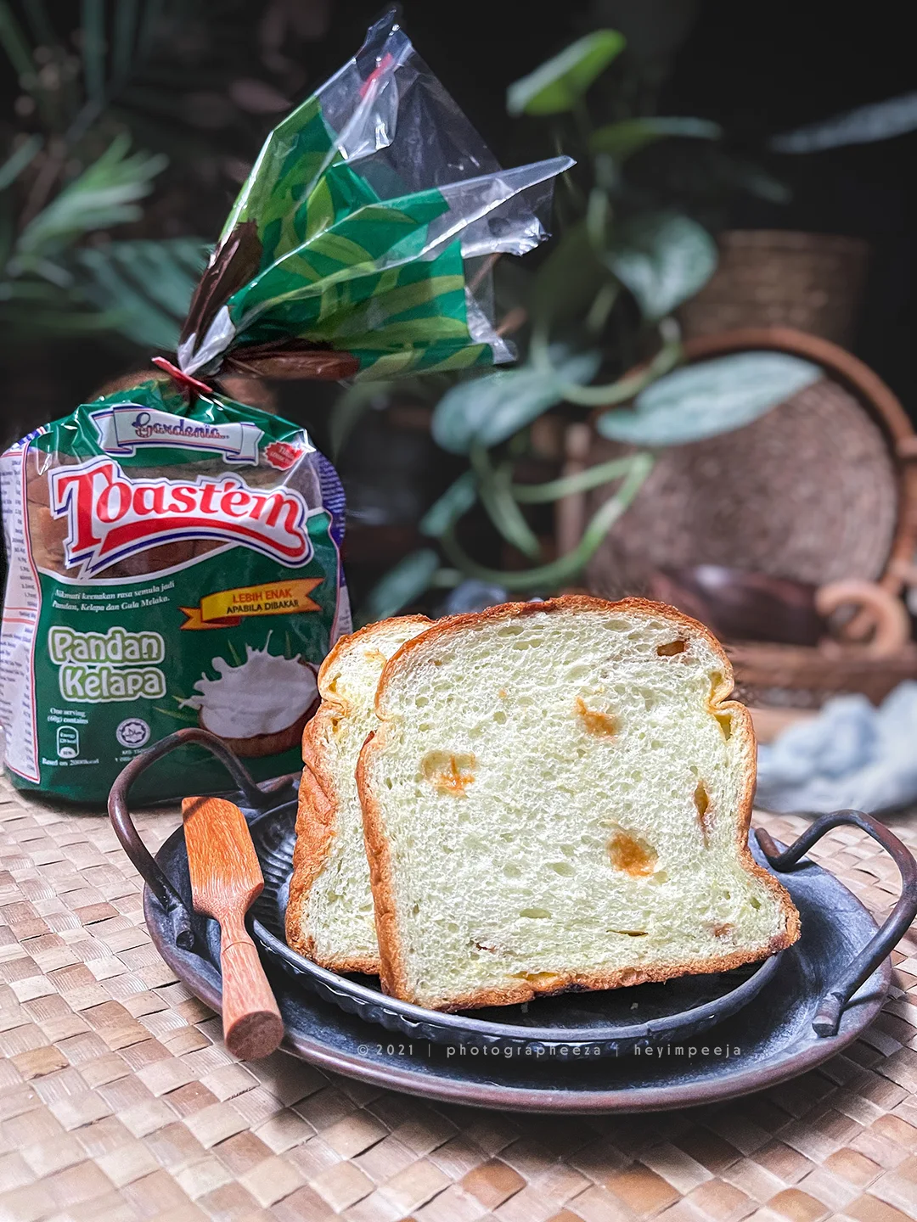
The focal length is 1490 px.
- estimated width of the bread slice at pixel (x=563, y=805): 11 cm
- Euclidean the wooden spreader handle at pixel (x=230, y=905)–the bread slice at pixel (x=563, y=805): 10 cm
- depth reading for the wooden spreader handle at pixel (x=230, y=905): 41 cm
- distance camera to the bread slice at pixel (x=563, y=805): 42 cm
